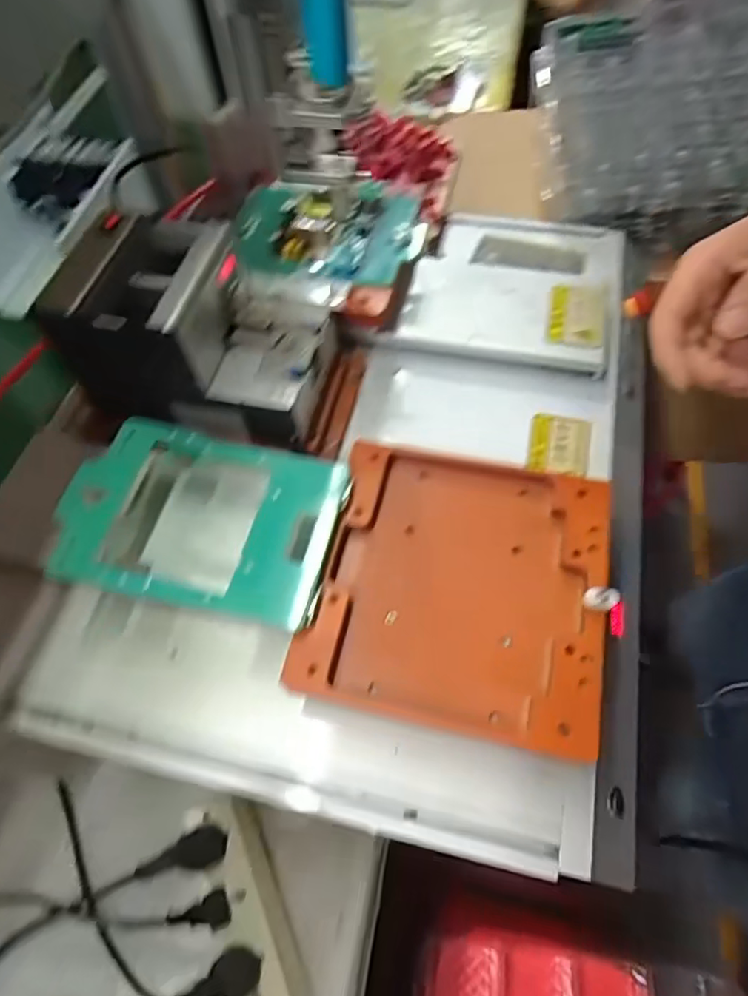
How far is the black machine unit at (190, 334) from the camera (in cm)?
49.3
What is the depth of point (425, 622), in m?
0.397
